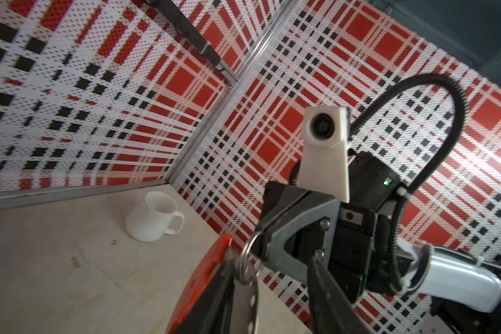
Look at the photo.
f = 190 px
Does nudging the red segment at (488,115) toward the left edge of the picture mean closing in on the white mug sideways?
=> yes
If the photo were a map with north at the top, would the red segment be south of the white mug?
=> no
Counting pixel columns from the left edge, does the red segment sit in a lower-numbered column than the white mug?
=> no
